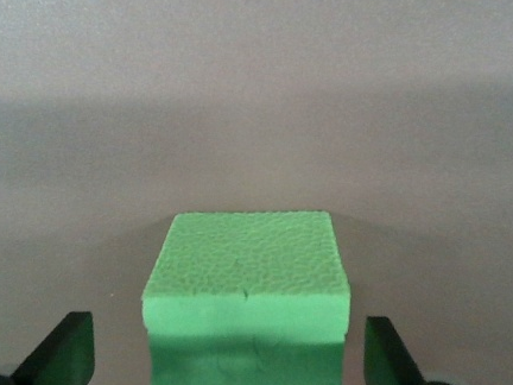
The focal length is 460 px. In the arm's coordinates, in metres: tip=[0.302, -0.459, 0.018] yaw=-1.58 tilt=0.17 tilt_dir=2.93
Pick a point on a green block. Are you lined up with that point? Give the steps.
Green block: at (246, 300)
Going straight down, the gripper lands at: (230, 339)
Error right in the picture ≈ 0.010 m
Error up in the picture ≈ 0.035 m
Picture right, in the arm's axes = (cos(yaw), sin(yaw)) = (cos(-1.58), sin(-1.58)) = (-0.009, -1.000)
Picture up, in the arm's axes = (-sin(yaw), cos(yaw)) = (1.000, -0.009)
Move = error right · picture right + error up · picture up = 0.010 · (-0.009, -1.000) + 0.035 · (1.000, -0.009) = (0.035, -0.010) m
Goal = tip + move = (0.302, -0.459) + (0.035, -0.010) = (0.337, -0.469) m
Distance to move = √(0.035² + (-0.010)²) = 0.036 m
Lined up (within 0.02 m)? 0.036 ≥ 0.02, so no
